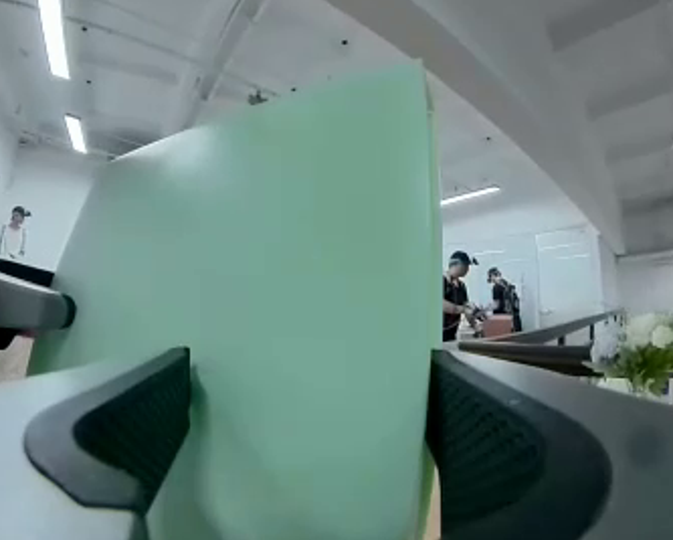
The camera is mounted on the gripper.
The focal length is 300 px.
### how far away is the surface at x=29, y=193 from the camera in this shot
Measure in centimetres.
344.2 cm

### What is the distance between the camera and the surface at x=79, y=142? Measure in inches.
120.7 in

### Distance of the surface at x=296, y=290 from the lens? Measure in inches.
4.5 in

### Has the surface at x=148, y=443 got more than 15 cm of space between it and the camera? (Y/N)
N

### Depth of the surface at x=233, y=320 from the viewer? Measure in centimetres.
12.0 cm

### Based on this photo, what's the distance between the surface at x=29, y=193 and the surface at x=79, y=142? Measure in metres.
1.615 m

